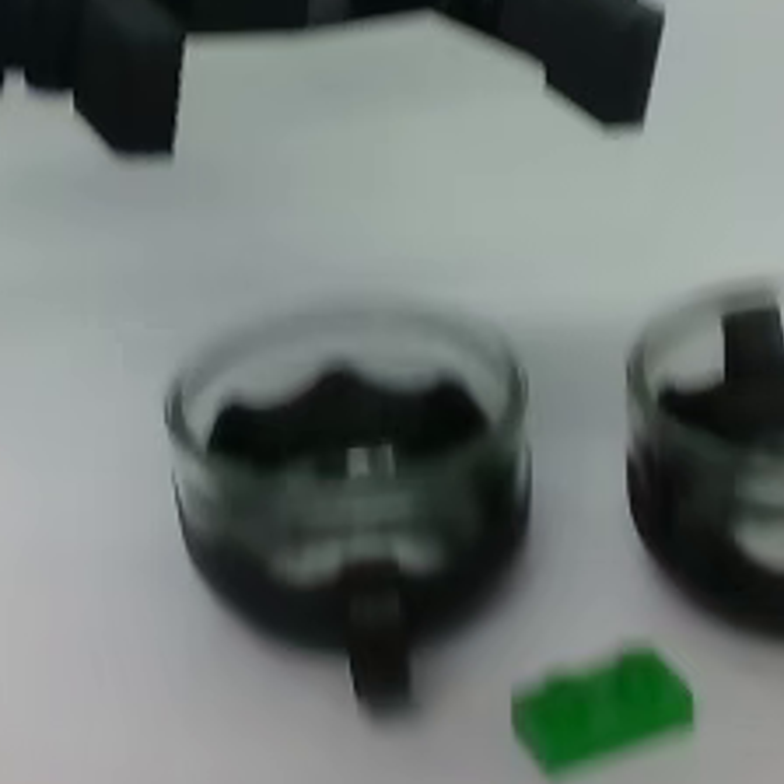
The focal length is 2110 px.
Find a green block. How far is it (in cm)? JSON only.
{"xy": [593, 715], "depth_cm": 40.1}
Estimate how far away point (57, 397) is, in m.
0.54
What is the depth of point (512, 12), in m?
0.39
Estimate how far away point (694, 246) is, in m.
0.58
